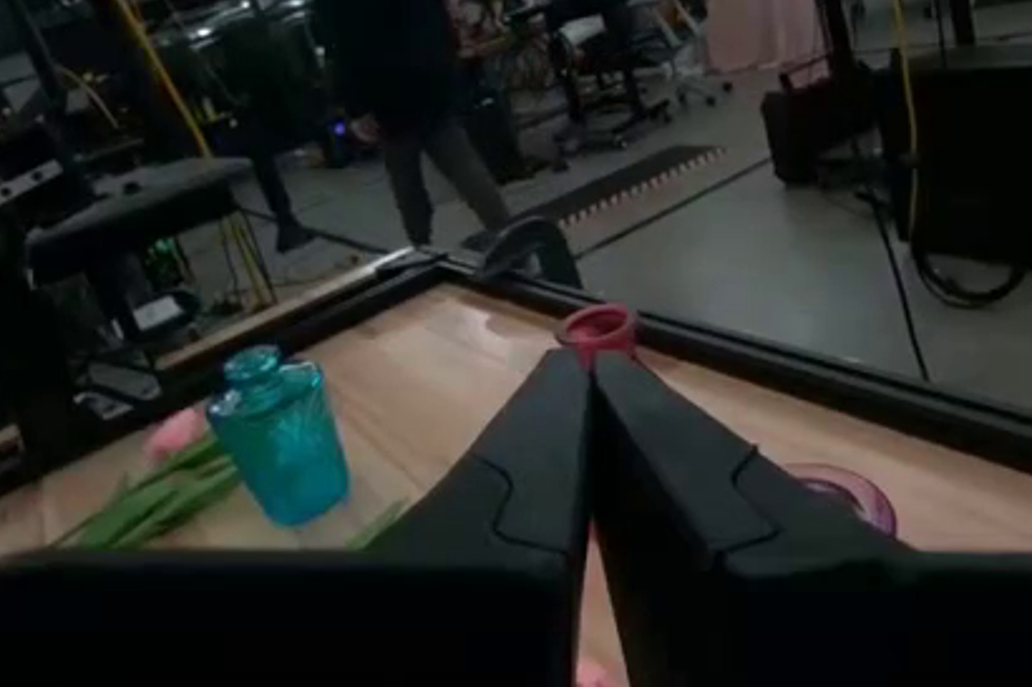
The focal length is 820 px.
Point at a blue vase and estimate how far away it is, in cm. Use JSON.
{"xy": [273, 424], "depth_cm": 45.6}
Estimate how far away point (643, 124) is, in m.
5.04
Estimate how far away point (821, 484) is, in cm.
37.3
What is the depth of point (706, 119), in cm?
472.2
